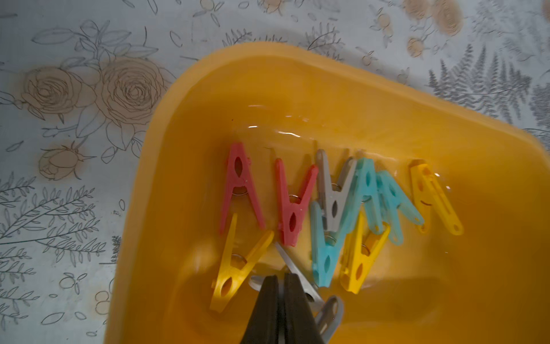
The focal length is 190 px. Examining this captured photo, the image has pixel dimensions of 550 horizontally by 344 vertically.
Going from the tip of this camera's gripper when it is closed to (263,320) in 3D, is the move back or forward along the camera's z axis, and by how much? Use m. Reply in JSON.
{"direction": "back", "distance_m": 0.031}

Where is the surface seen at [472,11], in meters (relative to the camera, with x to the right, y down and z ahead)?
(0.200, -0.154, 0.197)

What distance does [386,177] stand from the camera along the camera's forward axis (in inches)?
6.14

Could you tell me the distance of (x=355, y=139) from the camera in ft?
0.492

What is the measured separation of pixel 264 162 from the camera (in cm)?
13.6

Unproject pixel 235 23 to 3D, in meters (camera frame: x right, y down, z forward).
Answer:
(-0.030, -0.100, 0.139)

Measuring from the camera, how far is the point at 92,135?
0.382ft

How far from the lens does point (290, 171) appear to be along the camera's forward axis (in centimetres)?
14.0

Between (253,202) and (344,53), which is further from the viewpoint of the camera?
(344,53)

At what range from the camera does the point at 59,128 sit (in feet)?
0.370

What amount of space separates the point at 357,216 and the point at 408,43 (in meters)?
0.156

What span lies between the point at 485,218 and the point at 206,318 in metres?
0.228

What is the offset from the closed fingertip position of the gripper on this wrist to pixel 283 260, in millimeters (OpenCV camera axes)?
(5, 8, 42)

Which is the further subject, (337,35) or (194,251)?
(337,35)

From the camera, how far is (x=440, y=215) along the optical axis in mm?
165

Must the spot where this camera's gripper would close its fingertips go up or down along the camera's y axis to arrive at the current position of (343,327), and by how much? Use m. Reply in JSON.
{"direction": "down", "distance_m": 0.060}

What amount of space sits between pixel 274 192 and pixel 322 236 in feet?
0.149

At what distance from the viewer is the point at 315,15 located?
15.4 cm

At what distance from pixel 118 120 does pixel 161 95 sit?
0.030 meters

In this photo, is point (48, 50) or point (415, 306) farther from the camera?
point (415, 306)

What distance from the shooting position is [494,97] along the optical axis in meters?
0.200

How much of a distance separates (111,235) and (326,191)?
0.141m

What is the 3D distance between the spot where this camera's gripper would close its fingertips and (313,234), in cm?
5.3

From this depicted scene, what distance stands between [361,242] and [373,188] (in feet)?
0.136

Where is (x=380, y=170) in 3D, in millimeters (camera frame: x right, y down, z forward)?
(86, -1, 160)
